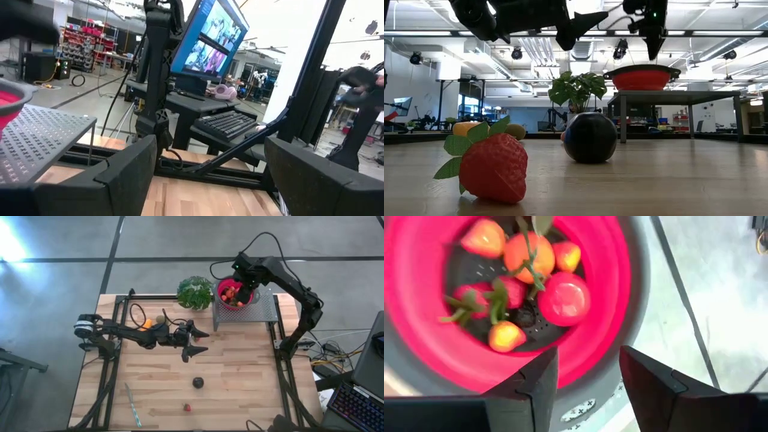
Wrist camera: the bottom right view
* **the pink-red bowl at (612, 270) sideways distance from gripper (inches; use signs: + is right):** 1
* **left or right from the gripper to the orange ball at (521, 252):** left
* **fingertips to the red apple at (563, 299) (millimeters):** 89
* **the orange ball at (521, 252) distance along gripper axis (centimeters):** 8
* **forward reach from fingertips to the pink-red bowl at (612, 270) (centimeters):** 10
